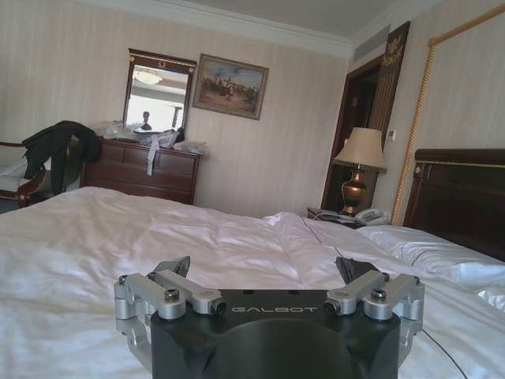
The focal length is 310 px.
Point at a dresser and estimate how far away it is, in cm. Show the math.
Pixel: (120, 170)
Edges: (98, 162), (196, 179)
Span in the image = sqrt((196 - 98)**2 + (179 - 162)**2) = 99 px
Physical span ~ 101.1 cm
Depth = focal length * physical span / span in the image = 310 * 101.1 / 99 = 316.6 cm
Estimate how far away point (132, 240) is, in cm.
104.3
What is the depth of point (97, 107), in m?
3.53
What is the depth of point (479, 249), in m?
1.57
